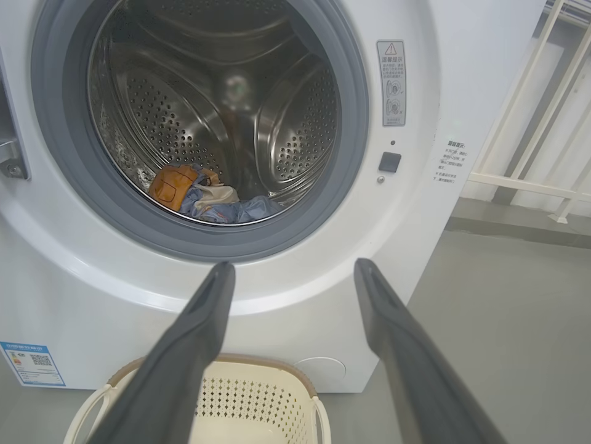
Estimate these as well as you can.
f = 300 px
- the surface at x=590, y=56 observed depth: 103.8 cm
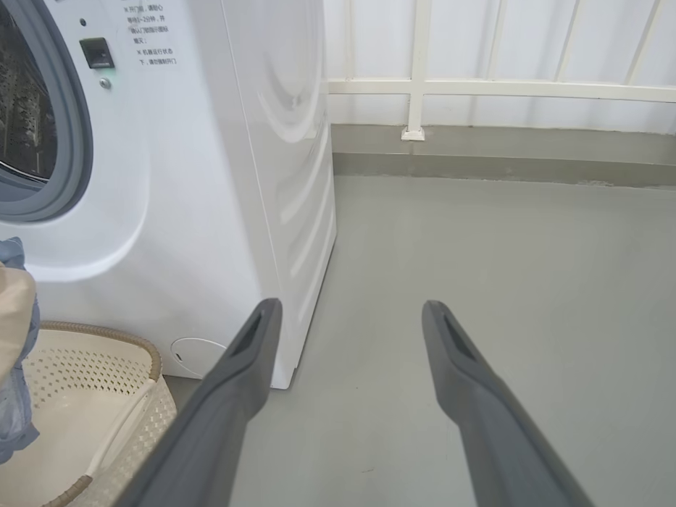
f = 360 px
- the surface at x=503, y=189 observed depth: 97.1 cm
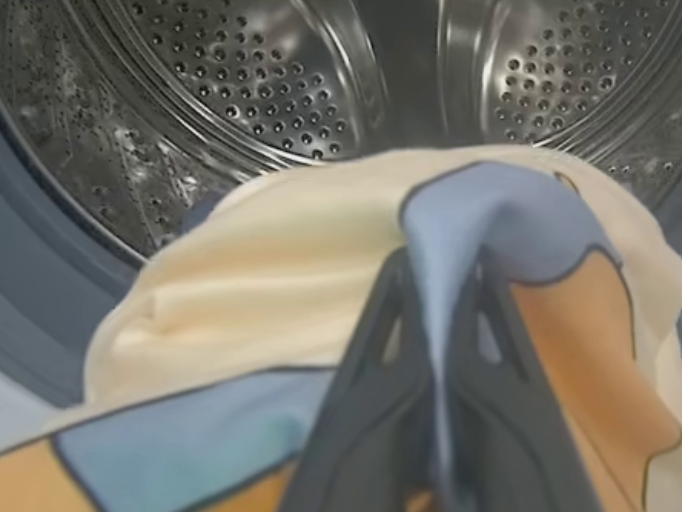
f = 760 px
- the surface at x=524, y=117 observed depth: 56.2 cm
